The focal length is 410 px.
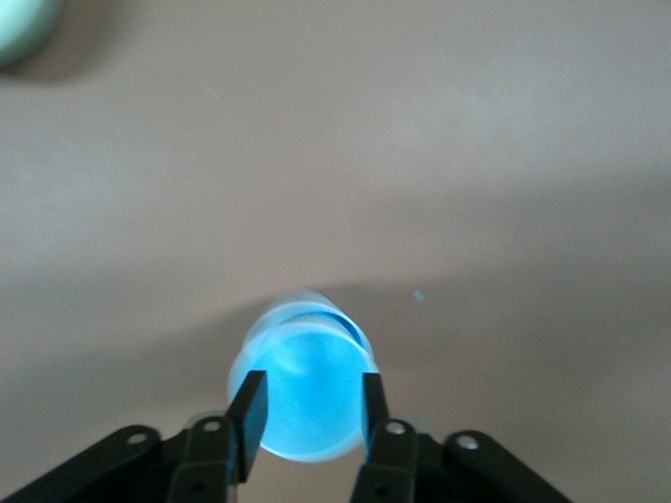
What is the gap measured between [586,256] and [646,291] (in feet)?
0.237

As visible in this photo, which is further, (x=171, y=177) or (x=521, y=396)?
(x=521, y=396)

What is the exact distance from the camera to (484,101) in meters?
0.320

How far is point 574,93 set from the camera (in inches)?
12.94

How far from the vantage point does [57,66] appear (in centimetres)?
27.6

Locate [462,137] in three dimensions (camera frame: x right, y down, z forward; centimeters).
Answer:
(9.9, -9.4, 32.2)

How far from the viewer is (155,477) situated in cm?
10.4

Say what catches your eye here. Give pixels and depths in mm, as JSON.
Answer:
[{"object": "blue cup", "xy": [303, 377], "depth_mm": 253}]

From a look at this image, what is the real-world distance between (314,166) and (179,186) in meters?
0.101

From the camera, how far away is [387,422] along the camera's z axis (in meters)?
0.120

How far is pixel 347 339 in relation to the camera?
0.807 ft

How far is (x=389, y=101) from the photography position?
1.019 ft

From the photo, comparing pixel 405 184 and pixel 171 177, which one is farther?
pixel 405 184

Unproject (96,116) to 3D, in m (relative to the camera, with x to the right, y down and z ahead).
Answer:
(-0.171, -0.099, 0.285)

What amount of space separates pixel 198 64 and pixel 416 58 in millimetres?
162

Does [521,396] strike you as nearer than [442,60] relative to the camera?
No

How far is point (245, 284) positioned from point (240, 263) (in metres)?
0.017

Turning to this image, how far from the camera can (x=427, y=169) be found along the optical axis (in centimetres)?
32.3
